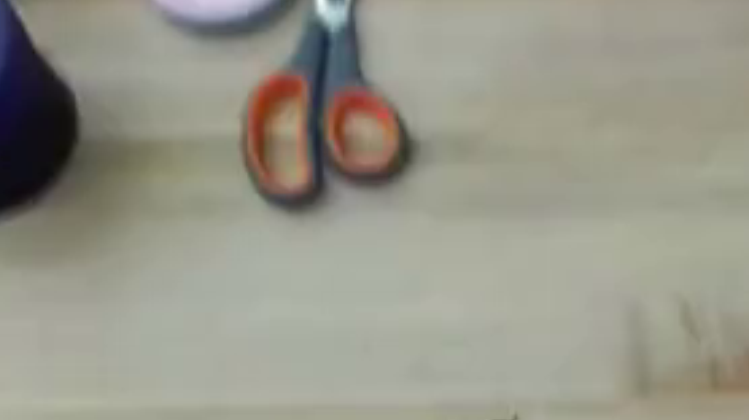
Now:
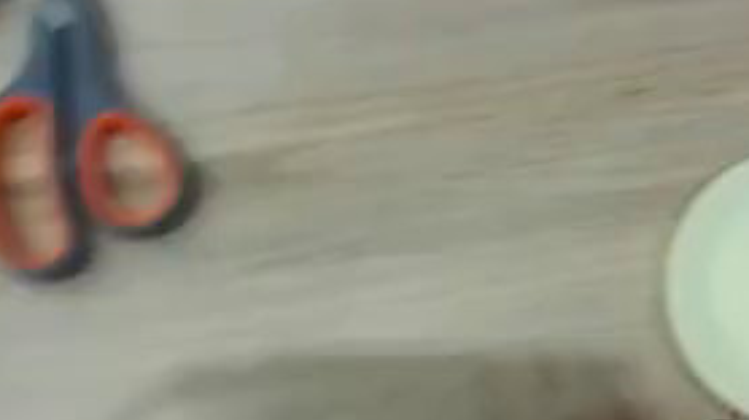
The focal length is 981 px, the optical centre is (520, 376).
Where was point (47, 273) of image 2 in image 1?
[289, 202]
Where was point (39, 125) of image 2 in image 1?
[299, 98]
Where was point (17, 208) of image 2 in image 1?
[275, 154]
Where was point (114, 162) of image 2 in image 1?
[351, 129]
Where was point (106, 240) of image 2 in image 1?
[336, 184]
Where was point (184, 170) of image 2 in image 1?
[404, 140]
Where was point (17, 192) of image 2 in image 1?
[277, 143]
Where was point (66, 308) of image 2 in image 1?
[300, 229]
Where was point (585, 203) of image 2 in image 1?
[732, 188]
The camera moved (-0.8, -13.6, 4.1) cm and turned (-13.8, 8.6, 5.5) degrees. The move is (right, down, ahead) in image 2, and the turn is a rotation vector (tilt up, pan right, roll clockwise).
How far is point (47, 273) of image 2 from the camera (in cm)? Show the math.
Match in image 1: (289, 202)
Lens distortion: small
Corrected for the turn = (289, 202) rotated by (13.8, -8.6, -5.5) degrees = (71, -40)
Shift in y = -40 - 273 = -313 px
Pixels from centre = -40 - 376 = -416 px
Depth = (focal length · move down - pixels from centre · move ahead) / shift = (981 · (-13.6) - (-416) · 4.1) / (-313) = (-13341.6 - (-1705.6)) / (-313) = -11636 / (-313) = 37.2 cm
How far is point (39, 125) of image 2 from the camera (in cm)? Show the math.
Match in image 1: (299, 98)
Lens distortion: small
Corrected for the turn = (299, 98) rotated by (13.8, -8.6, -5.5) degrees = (61, -170)
Shift in y = -170 - 125 = -295 px
Pixels from centre = -170 - 376 = -546 px
Depth = (focal length · move down - pixels from centre · move ahead) / shift = (981 · (-13.6) - (-546) · 4.1) / (-295) = (-13341.6 - (-2238.6)) / (-295) = -11103 / (-295) = 37.6 cm
